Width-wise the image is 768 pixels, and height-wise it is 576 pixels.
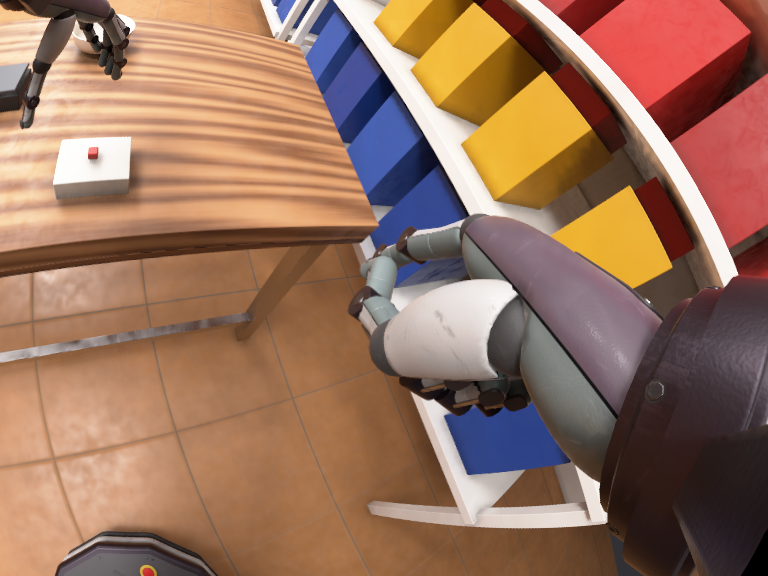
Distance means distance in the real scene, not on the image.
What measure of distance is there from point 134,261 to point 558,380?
4.757 feet

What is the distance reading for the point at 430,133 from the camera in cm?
77.1

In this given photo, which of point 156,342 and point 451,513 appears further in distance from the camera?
point 156,342

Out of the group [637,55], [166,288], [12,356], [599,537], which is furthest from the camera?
[599,537]

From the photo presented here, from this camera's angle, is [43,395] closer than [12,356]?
No

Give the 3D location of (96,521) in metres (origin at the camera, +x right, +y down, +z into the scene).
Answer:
(-0.921, 0.748, 0.628)

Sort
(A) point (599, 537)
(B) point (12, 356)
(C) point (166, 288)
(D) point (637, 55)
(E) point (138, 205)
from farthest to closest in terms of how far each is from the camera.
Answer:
(A) point (599, 537) > (C) point (166, 288) > (B) point (12, 356) > (D) point (637, 55) > (E) point (138, 205)

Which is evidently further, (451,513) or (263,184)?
(451,513)

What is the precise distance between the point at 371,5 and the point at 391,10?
1.107 ft

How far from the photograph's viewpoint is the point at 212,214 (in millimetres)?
471

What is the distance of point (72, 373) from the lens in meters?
0.791

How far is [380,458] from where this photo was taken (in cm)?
137.0

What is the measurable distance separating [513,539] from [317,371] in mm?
1580

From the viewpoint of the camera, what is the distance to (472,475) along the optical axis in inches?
34.62

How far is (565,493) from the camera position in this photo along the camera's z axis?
1985 mm

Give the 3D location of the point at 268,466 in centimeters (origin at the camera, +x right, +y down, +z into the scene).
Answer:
(-42.4, 65.6, 108.9)

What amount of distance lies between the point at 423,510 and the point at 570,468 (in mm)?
1642

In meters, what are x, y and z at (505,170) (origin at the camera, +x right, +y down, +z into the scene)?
(0.281, -0.272, 0.725)

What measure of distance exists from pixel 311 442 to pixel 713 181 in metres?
1.453

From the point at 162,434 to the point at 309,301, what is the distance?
0.851 metres

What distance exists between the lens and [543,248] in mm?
87

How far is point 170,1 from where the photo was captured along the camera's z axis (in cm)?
179.9

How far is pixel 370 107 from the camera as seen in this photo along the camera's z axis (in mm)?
1065
